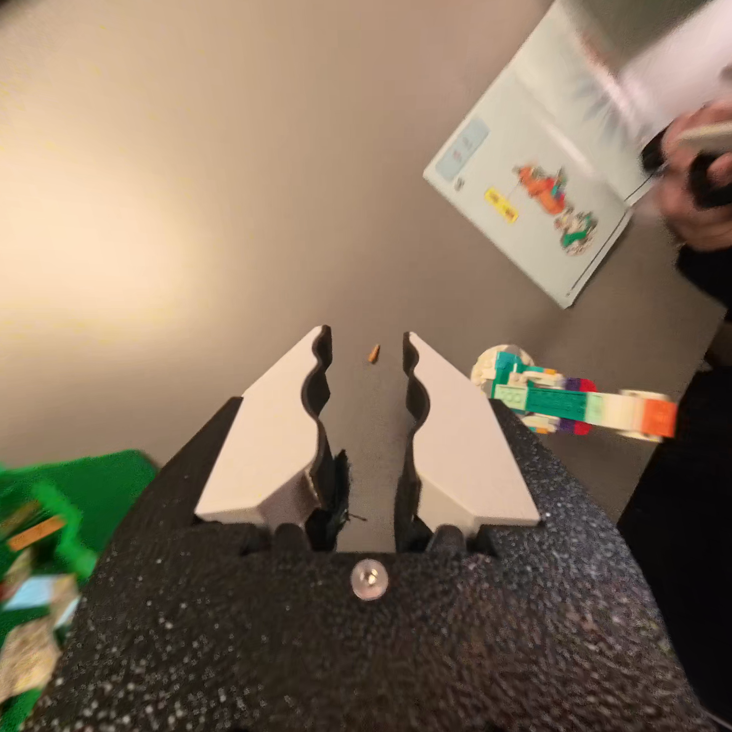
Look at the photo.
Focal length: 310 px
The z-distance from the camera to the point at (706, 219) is 25.9 cm.
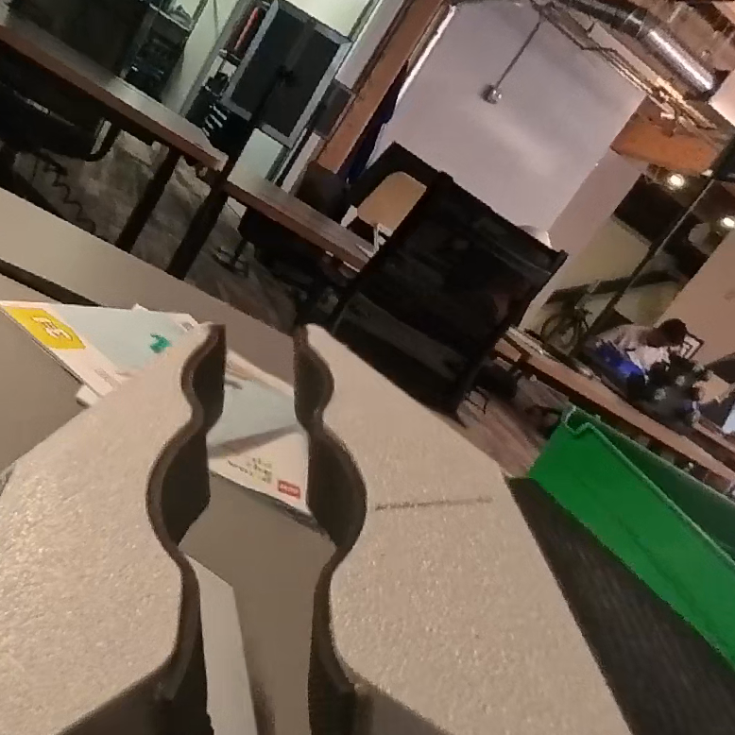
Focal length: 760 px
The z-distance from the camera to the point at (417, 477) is 9.7 cm.
